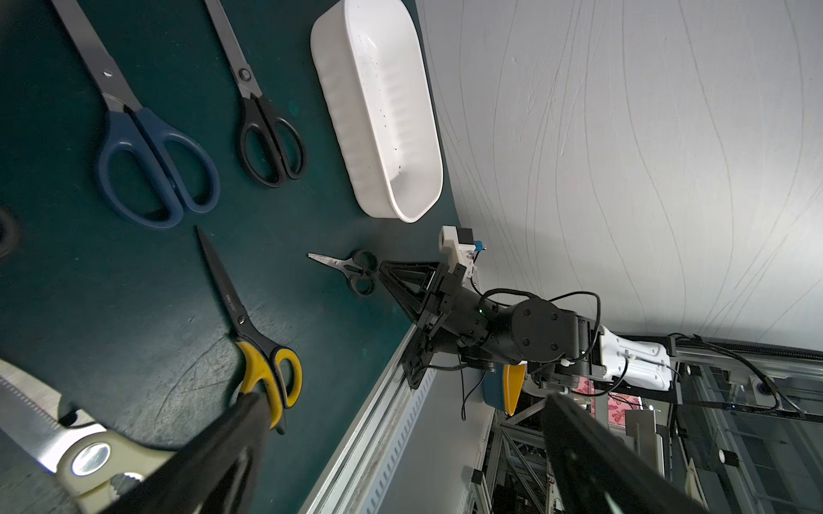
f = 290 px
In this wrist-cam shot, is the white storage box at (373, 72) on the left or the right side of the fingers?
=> Left
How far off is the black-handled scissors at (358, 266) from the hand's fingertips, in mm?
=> 285 mm
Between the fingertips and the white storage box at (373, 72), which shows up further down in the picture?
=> The fingertips
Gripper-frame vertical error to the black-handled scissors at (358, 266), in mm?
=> 99 mm down
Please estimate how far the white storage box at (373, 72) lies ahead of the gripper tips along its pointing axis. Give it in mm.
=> 406 mm
